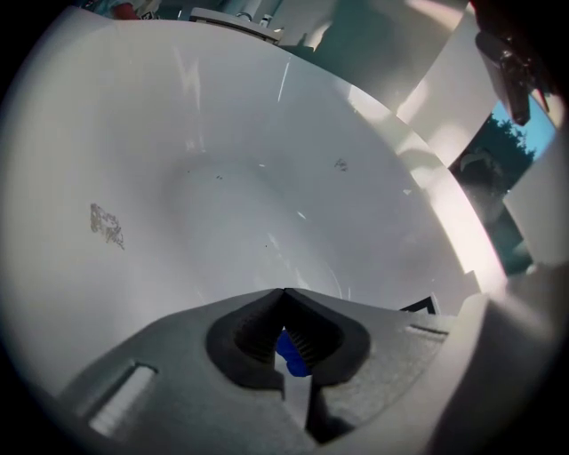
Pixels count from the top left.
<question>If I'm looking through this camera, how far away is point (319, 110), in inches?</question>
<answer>14.5 inches</answer>
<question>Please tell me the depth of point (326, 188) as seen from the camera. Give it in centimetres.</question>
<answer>40.9 centimetres</answer>
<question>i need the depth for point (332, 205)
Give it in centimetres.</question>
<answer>40.3 centimetres</answer>
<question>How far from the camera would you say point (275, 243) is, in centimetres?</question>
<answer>38.7 centimetres</answer>
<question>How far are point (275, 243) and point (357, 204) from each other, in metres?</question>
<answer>0.264 metres</answer>
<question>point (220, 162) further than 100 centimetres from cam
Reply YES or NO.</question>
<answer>NO</answer>
